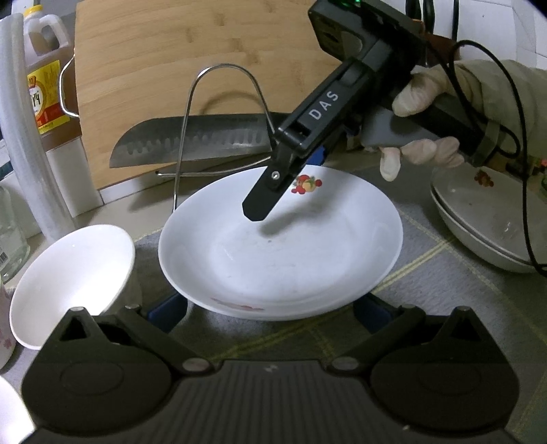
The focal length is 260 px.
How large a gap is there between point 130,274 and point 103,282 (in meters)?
0.067

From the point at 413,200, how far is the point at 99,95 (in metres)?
0.364

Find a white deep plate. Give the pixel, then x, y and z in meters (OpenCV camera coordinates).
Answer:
(280, 246), at (0.007, 0.013, 0.186)

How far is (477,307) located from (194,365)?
0.636 feet

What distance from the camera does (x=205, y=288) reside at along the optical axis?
0.479ft

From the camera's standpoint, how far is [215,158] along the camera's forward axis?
0.270 metres

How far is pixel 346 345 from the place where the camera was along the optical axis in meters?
0.138

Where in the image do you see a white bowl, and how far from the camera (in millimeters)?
(72, 280), 153 millimeters

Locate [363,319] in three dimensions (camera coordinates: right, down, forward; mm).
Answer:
(48, 47, 120)

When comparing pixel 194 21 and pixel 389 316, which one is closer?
pixel 389 316

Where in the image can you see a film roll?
[24,137]

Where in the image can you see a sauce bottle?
(44,89)

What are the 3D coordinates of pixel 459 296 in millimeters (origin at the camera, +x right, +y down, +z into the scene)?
(144, 52, 149)

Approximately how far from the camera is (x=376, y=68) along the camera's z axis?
126 millimetres

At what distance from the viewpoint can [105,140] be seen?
0.696ft

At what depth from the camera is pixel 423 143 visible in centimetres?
15.7

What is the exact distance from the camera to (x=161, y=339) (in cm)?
7.1

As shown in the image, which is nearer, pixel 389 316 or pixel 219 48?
pixel 389 316

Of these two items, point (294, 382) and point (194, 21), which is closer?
point (294, 382)

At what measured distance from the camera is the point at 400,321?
78 mm

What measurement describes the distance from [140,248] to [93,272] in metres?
0.066
